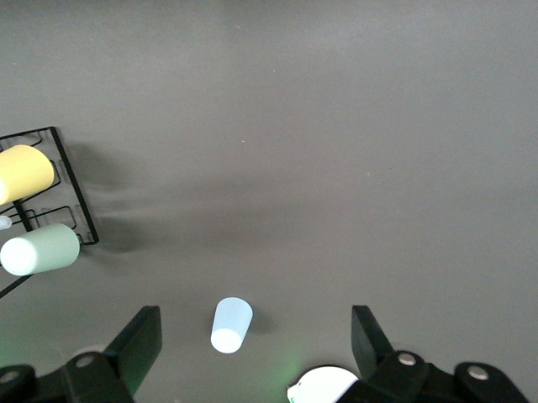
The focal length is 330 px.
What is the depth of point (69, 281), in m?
0.676
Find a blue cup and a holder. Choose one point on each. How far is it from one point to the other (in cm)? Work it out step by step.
Blue cup: pixel (231, 324), depth: about 59.1 cm
Holder: pixel (71, 193), depth: about 60.1 cm
Gap across the image: about 38.3 cm
Depth gap = 60.1 - 59.1 = 1.0 cm
Distance = sqrt(gap across the image^2 + depth gap^2) = sqrt(38.3^2 + 1.0^2) = 38.3 cm
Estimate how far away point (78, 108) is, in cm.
54.3
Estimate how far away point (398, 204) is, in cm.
56.5
